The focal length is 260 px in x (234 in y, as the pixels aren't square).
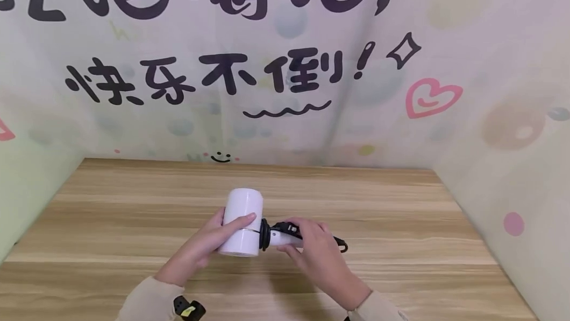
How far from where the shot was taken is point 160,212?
1.948ft

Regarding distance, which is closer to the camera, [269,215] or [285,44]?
[285,44]

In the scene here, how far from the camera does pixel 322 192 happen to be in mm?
680

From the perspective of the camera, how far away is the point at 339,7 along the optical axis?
413 millimetres

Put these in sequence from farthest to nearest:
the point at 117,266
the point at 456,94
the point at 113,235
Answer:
the point at 456,94, the point at 113,235, the point at 117,266

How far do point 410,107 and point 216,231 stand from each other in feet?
1.787

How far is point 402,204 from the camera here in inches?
27.08

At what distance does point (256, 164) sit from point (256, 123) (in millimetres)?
163

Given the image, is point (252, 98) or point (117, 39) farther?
point (252, 98)

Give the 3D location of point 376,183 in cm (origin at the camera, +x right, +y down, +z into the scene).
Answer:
(25.7, 7.0, 74.5)

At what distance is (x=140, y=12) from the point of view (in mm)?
390

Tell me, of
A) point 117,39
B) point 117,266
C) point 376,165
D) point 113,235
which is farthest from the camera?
point 376,165

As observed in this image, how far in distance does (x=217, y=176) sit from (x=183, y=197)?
0.104m

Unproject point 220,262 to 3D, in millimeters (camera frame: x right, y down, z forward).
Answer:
(-131, 227, 521)

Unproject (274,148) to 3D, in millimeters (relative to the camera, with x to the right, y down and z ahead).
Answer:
(-29, -35, 679)

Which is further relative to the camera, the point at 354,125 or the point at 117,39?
the point at 354,125

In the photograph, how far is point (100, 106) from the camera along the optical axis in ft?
1.755

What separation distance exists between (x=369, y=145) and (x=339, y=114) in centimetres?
18.6

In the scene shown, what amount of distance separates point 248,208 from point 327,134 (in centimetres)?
32.2

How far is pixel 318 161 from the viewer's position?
753 millimetres

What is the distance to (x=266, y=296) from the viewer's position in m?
0.465

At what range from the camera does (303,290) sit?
0.479m

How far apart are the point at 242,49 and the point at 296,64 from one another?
4.23 inches
